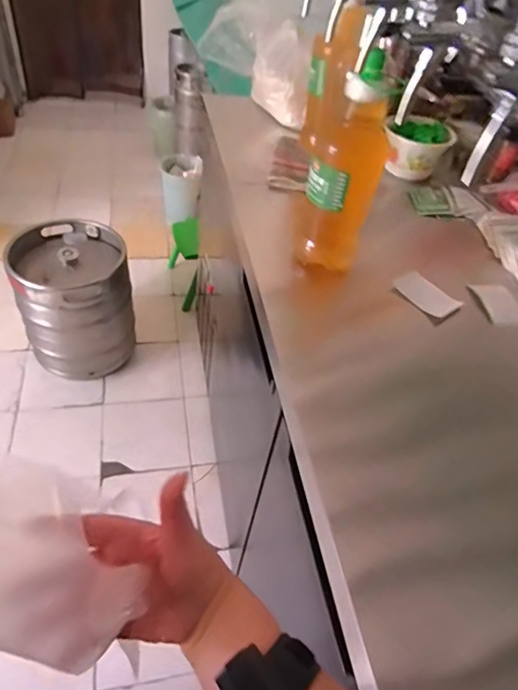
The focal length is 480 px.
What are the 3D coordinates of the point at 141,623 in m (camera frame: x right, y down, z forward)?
(-0.090, 0.213, 0.365)

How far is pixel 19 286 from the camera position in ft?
5.234

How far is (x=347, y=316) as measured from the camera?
140.4 centimetres

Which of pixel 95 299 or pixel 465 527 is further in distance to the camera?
pixel 95 299

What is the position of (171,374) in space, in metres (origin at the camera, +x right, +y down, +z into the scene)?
(-0.374, 0.125, 2.052)

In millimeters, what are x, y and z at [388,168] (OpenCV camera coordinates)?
(328, -448, 1208)

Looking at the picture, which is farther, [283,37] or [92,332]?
[92,332]

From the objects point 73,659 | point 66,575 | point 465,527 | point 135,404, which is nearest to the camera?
point 73,659

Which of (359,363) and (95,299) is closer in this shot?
(359,363)

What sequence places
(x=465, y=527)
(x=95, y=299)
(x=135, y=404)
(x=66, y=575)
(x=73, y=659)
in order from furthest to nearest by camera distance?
(x=135, y=404) → (x=95, y=299) → (x=465, y=527) → (x=66, y=575) → (x=73, y=659)

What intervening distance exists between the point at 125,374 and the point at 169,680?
1.108 m

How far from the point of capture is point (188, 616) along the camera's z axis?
0.368 meters

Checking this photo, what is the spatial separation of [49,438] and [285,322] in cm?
111.1

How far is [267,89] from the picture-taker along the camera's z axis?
129.7 cm

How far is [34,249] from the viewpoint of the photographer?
1.814 m

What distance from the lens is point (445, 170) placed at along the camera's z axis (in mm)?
1354

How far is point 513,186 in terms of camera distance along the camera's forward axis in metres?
1.193

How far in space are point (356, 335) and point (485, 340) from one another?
1.130ft

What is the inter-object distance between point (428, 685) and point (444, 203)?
0.986 meters

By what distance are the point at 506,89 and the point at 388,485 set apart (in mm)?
890

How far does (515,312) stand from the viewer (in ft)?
2.863

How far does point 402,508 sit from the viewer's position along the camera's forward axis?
40.48 inches

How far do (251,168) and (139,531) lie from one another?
48.68 inches
